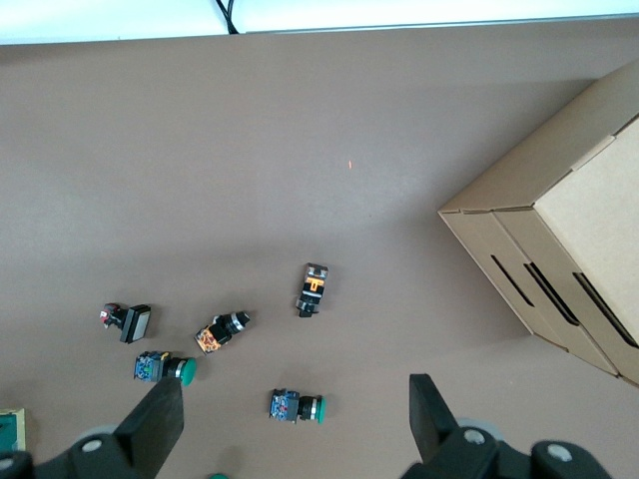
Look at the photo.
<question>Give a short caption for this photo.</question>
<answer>Small objects scattered below a gripper</answer>
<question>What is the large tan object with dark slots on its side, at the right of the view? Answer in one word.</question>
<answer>Box</answer>
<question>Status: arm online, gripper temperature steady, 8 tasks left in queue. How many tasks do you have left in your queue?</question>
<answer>I have 8 tasks left in my queue.</answer>
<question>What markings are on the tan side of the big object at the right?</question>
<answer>It has several narrow, dark slots running roughly parallel to each other.</answer>
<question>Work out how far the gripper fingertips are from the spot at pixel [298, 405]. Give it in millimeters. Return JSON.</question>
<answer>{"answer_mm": 428}</answer>
